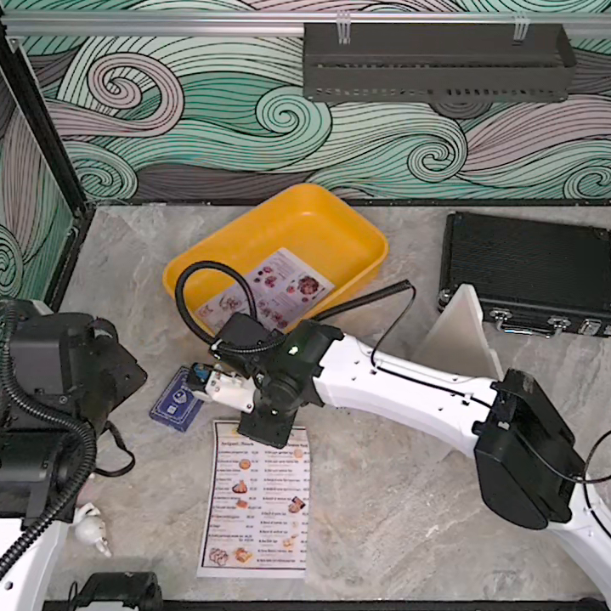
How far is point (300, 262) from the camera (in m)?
1.134
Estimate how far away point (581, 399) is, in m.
0.966
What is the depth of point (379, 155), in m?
1.208
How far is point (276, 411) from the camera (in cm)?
74.8
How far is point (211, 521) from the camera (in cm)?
84.7
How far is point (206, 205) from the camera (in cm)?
124.8
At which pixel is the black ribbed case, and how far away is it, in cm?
(478, 248), 106.8 cm
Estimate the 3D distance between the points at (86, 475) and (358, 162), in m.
0.835
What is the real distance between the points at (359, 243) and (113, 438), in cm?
61.7
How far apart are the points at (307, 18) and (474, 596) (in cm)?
85.0
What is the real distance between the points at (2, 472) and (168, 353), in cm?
57.1
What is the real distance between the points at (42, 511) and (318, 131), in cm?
85.2
